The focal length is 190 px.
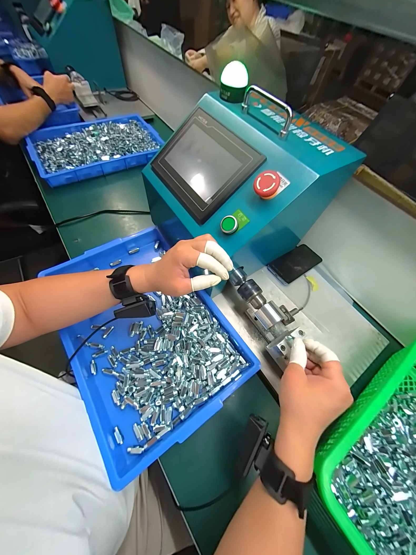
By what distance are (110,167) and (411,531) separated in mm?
1070

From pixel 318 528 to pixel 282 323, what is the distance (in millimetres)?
327

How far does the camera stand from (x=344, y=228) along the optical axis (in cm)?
46.0

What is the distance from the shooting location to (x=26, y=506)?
0.536 feet

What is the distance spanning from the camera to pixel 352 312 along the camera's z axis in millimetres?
458

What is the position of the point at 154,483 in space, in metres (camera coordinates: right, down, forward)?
(-0.124, 0.475, 0.443)

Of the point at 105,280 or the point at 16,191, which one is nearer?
the point at 105,280

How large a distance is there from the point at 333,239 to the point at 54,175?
2.723ft

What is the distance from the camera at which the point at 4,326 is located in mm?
268

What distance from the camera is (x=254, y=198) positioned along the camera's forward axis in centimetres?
31.6

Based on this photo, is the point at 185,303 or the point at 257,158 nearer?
the point at 257,158

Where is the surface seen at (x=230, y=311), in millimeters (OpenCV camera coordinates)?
(52, 79, 441)

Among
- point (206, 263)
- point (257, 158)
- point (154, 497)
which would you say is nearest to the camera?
point (206, 263)

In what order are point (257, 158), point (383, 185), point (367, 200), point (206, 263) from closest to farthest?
1. point (206, 263)
2. point (257, 158)
3. point (367, 200)
4. point (383, 185)

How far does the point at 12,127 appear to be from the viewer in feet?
2.065

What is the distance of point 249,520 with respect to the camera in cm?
23.6

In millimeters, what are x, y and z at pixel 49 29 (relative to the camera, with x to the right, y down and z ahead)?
(-640, -998, 774)

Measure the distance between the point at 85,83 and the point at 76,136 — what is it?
0.303 m

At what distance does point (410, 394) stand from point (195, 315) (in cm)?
48.8

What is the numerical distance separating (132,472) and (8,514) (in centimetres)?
17.1

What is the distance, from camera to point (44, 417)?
22.6cm

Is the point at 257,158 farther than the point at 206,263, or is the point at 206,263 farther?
the point at 257,158

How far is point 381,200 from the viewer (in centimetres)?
38.7
